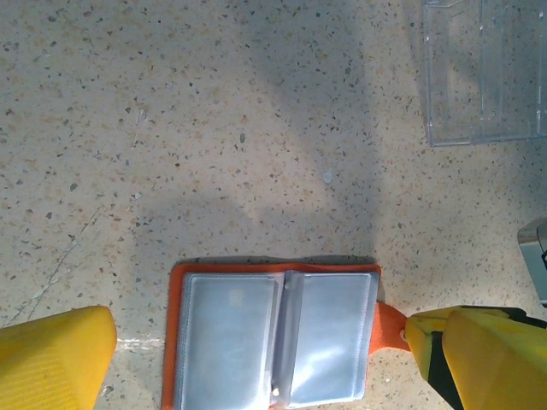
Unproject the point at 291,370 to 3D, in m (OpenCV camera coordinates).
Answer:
(0.012, 0.110, 0.220)

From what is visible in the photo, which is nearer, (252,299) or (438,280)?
(252,299)

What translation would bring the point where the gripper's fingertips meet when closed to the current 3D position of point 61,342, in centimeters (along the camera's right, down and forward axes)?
(-4.6, -0.5, -2.3)

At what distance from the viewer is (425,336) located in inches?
8.24

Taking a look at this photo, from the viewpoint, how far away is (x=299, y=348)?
219mm

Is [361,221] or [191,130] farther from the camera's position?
[361,221]

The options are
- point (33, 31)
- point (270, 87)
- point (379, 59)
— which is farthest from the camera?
point (379, 59)

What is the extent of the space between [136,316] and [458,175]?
25.6cm

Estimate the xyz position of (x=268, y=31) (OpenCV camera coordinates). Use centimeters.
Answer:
(-0.3, -10.4, 19.8)

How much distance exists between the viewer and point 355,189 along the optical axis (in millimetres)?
233

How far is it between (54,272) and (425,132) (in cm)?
25.8

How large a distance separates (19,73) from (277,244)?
16.5 cm

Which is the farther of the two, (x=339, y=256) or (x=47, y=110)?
(x=339, y=256)

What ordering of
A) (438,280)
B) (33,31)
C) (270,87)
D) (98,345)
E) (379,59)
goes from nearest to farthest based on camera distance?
(98,345), (33,31), (270,87), (379,59), (438,280)

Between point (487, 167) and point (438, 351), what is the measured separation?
0.531ft

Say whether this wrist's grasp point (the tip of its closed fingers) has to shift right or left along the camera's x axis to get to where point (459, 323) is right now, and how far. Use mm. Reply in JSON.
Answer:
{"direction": "right", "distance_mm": 48}

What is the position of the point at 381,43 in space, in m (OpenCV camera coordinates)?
(0.074, -0.110, 0.226)

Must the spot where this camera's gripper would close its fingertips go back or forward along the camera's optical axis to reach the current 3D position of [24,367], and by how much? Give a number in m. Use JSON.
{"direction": "back", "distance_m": 0.033}

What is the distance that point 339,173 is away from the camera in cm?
22.7

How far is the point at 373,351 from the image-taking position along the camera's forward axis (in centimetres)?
25.3

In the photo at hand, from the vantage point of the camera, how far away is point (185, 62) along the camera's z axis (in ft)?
0.604

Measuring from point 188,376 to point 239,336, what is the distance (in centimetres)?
3.9

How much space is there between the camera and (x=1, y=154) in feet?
0.526

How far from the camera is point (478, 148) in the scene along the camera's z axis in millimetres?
269

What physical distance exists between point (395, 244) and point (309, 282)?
0.262 ft

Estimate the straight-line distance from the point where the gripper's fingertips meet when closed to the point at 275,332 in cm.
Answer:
13.1

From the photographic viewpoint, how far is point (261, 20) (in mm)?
196
